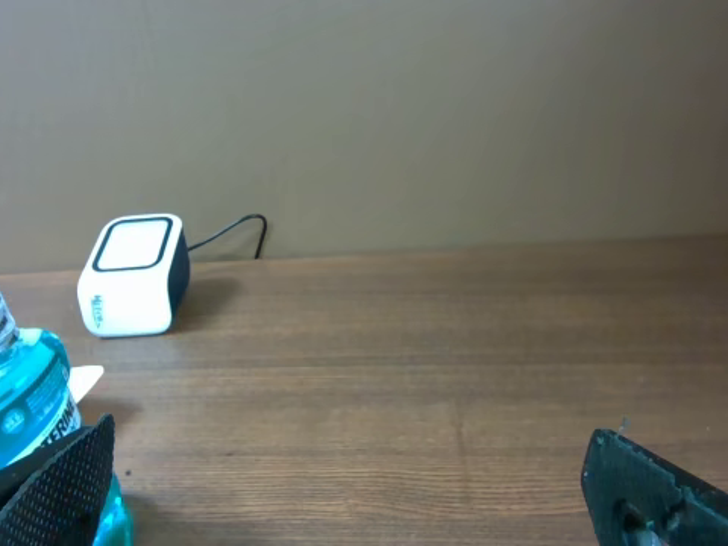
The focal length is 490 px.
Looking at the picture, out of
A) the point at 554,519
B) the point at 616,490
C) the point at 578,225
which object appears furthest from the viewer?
the point at 578,225

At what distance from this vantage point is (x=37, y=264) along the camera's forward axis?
64.6 cm

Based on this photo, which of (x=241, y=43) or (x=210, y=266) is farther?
(x=210, y=266)

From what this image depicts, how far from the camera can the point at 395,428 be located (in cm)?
35.3

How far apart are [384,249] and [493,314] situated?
0.197m

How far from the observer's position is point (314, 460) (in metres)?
0.330

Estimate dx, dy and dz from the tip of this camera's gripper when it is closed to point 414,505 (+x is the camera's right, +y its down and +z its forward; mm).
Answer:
(34, 105, 200)

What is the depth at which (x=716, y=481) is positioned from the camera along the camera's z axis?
30.2 cm

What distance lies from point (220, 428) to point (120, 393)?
4.21 inches

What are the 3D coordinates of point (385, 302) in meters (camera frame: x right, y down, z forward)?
(0.023, 0.031, 0.518)

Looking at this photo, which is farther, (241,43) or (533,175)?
(533,175)

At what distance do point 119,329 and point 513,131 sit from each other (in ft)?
1.570

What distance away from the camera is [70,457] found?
0.080 metres

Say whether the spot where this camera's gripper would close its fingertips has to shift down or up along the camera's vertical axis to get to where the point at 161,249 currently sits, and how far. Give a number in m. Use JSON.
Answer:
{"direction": "up", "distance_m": 0.058}

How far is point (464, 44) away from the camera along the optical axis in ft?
1.740

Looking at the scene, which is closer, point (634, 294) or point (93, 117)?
point (634, 294)

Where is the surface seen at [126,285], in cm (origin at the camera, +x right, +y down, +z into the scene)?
(-22.7, 1.2, 46.2)

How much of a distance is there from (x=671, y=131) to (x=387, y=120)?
1.072ft

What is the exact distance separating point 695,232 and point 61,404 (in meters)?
0.702

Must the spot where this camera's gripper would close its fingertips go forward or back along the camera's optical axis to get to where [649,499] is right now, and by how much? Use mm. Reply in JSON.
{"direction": "back", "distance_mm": 19}

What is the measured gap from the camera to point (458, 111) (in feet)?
1.845

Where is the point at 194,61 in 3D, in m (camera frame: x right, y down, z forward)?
(-0.187, -0.234, 0.535)

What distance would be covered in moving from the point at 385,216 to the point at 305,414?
31.4cm

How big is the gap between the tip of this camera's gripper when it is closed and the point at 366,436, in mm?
266

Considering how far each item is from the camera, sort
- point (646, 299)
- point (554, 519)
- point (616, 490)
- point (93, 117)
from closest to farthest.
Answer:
1. point (616, 490)
2. point (554, 519)
3. point (646, 299)
4. point (93, 117)

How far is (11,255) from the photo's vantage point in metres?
0.640

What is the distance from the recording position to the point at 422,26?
1.713 feet
